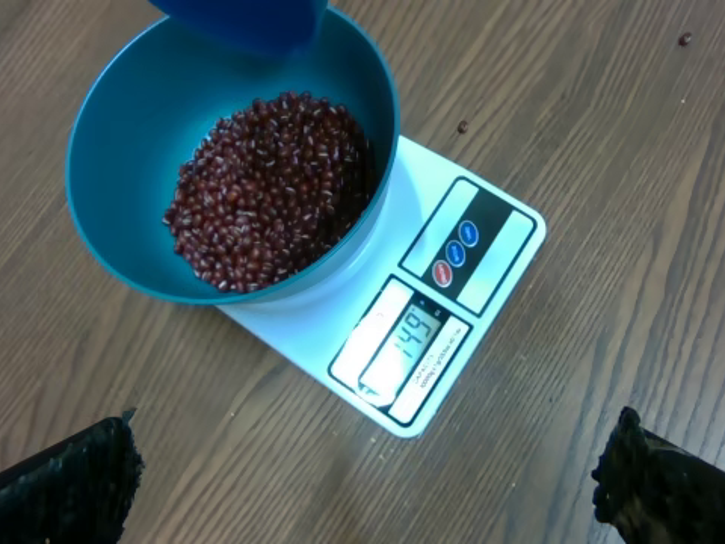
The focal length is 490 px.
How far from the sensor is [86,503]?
8.2cm

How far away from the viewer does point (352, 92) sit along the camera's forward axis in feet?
0.89

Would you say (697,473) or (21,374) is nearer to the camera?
(697,473)

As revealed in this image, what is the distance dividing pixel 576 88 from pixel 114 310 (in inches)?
13.50

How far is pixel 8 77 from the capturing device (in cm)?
41.7

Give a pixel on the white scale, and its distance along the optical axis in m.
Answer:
(490, 287), 0.277 m

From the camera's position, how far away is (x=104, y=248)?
0.23 metres

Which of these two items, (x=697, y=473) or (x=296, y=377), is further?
(x=296, y=377)

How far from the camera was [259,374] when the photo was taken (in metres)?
0.30

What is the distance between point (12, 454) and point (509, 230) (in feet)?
1.12

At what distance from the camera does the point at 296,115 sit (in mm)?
282

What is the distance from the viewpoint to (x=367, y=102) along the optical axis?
0.26m

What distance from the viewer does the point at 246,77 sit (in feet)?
0.98

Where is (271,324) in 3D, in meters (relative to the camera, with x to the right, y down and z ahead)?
(-0.053, 0.030, 0.290)

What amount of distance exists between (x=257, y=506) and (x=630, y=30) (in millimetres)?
386

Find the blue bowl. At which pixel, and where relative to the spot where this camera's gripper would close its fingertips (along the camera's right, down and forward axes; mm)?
(121, 168), offset (-135, -91, 179)

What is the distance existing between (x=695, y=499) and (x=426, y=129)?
0.958 ft

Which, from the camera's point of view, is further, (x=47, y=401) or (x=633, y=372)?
(x=47, y=401)

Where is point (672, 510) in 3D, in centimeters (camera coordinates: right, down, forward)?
(4.9, 3.7, 7.5)
